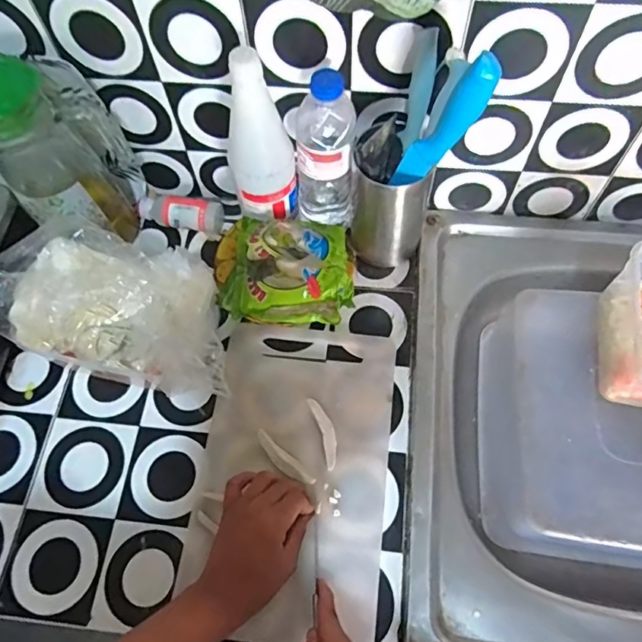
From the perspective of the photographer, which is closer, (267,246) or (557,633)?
(557,633)

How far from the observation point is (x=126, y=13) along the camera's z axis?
497 mm

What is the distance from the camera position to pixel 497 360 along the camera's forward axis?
62.9 cm

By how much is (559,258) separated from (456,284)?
0.438ft

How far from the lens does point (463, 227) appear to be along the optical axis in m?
0.69

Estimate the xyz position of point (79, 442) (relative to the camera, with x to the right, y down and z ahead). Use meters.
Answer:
(-0.271, 0.136, 0.590)

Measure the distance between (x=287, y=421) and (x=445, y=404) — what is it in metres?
0.17

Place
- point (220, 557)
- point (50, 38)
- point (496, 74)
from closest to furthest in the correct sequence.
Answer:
point (496, 74) → point (220, 557) → point (50, 38)

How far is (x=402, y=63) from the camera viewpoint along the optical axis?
504 millimetres

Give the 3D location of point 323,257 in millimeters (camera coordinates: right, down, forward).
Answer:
(3, -71, 590)

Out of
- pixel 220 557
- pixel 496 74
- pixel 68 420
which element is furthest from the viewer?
pixel 68 420

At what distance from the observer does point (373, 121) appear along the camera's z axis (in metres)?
0.57

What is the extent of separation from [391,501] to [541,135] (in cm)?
41.9

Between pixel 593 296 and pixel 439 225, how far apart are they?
0.20 m

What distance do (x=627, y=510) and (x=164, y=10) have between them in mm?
644

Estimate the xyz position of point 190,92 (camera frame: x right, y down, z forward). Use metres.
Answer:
(-0.142, -0.250, 0.575)

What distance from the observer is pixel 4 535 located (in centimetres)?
54.8

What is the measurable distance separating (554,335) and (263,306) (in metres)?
0.32

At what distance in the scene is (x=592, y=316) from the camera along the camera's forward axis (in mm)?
577

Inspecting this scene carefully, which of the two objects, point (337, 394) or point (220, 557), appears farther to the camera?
point (337, 394)

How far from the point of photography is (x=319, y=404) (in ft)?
1.93

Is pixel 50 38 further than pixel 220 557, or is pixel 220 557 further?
pixel 50 38

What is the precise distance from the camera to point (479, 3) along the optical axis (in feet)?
1.47
